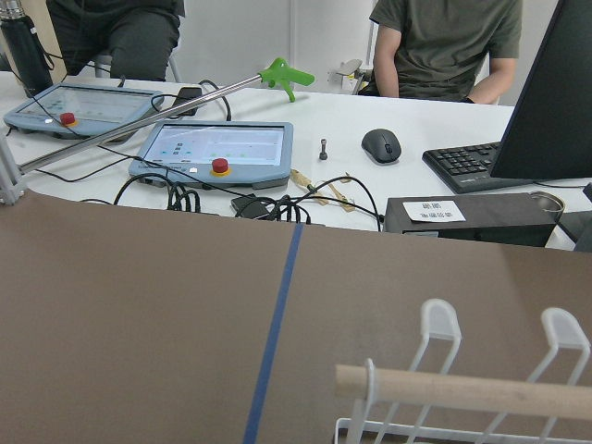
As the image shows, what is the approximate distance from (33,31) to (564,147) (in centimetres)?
113.1

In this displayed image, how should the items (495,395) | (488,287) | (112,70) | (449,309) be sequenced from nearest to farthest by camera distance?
(495,395)
(449,309)
(488,287)
(112,70)

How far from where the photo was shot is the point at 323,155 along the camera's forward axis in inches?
34.16

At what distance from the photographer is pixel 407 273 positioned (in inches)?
18.91

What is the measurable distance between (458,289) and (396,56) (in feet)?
4.21

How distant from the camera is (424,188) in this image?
0.80 m

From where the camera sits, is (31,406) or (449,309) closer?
(449,309)

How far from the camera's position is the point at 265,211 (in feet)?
2.34

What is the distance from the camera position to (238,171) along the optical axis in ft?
2.54

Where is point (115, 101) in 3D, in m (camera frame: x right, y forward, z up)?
(-0.430, 1.011, 0.282)

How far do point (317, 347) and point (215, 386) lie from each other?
99 millimetres

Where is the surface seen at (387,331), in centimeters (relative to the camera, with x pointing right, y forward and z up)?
(8.8, 41.8, -10.9)

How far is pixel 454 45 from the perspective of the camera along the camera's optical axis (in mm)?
1468

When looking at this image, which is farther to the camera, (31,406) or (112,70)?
(112,70)

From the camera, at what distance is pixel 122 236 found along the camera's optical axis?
52.1cm

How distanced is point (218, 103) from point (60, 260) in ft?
2.23

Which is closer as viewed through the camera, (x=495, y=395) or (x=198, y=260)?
(x=495, y=395)

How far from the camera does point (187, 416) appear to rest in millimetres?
349

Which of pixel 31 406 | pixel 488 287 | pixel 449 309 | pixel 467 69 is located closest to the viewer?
pixel 449 309

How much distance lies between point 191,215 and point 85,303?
16.9 cm

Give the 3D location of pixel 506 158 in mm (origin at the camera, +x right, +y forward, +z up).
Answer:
(274, 559, 81)

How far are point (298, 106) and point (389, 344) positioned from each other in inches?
30.77

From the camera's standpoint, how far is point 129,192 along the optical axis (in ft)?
2.53
